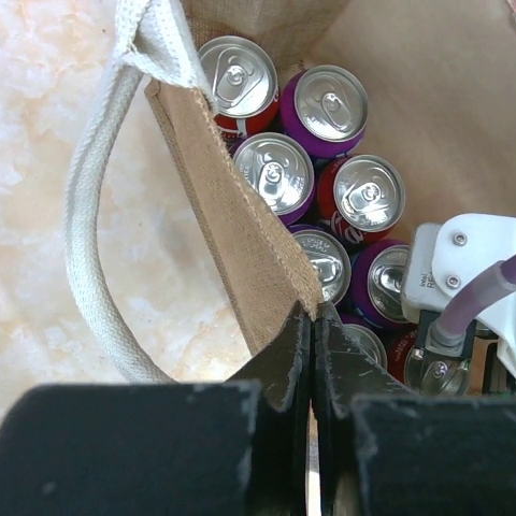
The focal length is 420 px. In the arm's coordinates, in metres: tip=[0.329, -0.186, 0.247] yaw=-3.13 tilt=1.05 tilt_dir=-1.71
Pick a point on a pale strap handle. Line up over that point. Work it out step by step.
Pale strap handle: pixel (153, 45)
Spot straight below the gripper: (252, 321)
Error right in the picture ≈ -0.055 m
Error up in the picture ≈ 0.077 m
Picture right, in the arm's axes = (cos(yaw), sin(yaw)) = (cos(-3.13), sin(-3.13)) = (-1.000, -0.012)
Picture up, in the arm's axes = (-sin(yaw), cos(yaw)) = (0.012, -1.000)
Move = error right * picture right + error up * picture up = -0.055 * (-1.000, -0.012) + 0.077 * (0.012, -1.000) = (0.056, -0.076) m
Target = tip + move = (0.329, -0.186) + (0.056, -0.076) = (0.385, -0.262) m
Distance to move = sqrt(0.056^2 + (-0.076)^2) = 0.094 m
Lined up to begin with (within 0.02 m)? 0.094 >= 0.02, so no
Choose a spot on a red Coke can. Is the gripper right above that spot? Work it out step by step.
Red Coke can: pixel (361, 190)
Spot straight below the gripper: (252, 321)
Error right in the picture ≈ 0.060 m
Error up in the picture ≈ 0.085 m
Picture right, in the arm's axes = (cos(yaw), sin(yaw)) = (cos(-3.13), sin(-3.13)) = (-1.000, -0.012)
Picture up, in the arm's axes = (-sin(yaw), cos(yaw)) = (0.012, -1.000)
Move = error right * picture right + error up * picture up = 0.060 * (-1.000, -0.012) + 0.085 * (0.012, -1.000) = (-0.059, -0.086) m
Target = tip + move = (0.329, -0.186) + (-0.059, -0.086) = (0.270, -0.272) m
Distance to move = sqrt((-0.059)^2 + (-0.086)^2) = 0.104 m
Lined up (within 0.02 m)? 0.104 >= 0.02, so no
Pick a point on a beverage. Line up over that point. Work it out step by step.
Beverage: pixel (239, 69)
Spot straight below the gripper: (252, 321)
Error right in the picture ≈ -0.024 m
Error up in the picture ≈ 0.156 m
Picture right, in the arm's axes = (cos(yaw), sin(yaw)) = (cos(-3.13), sin(-3.13)) = (-1.000, -0.012)
Picture up, in the arm's axes = (-sin(yaw), cos(yaw)) = (0.012, -1.000)
Move = error right * picture right + error up * picture up = -0.024 * (-1.000, -0.012) + 0.156 * (0.012, -1.000) = (0.026, -0.156) m
Target = tip + move = (0.329, -0.186) + (0.026, -0.156) = (0.355, -0.342) m
Distance to move = sqrt(0.026^2 + (-0.156)^2) = 0.158 m
Lined up to begin with (within 0.02 m)? 0.158 >= 0.02, so no
